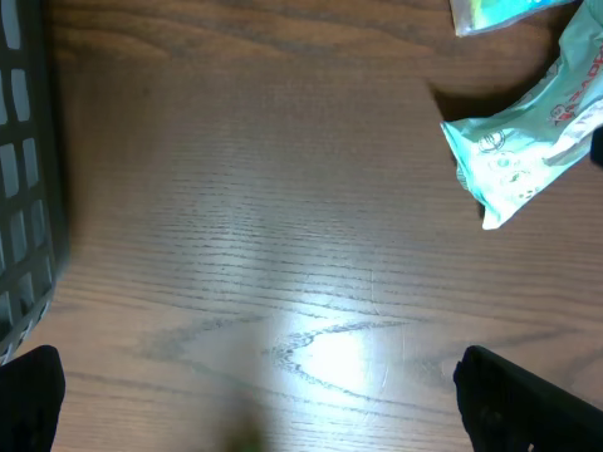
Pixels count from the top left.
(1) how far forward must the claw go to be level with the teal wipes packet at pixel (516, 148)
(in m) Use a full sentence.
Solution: Moving straight along its axis, the tool tip reaches the level of the teal wipes packet at pixel (516, 148) after 0.141 m.
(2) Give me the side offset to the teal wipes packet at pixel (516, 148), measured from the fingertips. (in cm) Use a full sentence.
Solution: Relative to the jaws, the side-to-side position of the teal wipes packet at pixel (516, 148) is 13.9 cm to the right.
